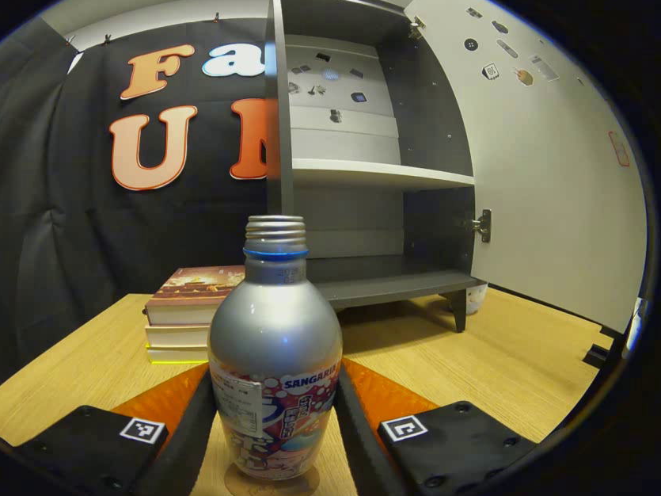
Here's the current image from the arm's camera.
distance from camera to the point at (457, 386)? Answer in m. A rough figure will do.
0.29 metres

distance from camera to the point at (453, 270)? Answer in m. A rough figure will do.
0.47 metres

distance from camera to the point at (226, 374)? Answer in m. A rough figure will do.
0.09 metres

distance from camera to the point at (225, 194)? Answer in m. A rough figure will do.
0.67 metres

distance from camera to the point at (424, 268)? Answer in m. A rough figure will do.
0.49 metres

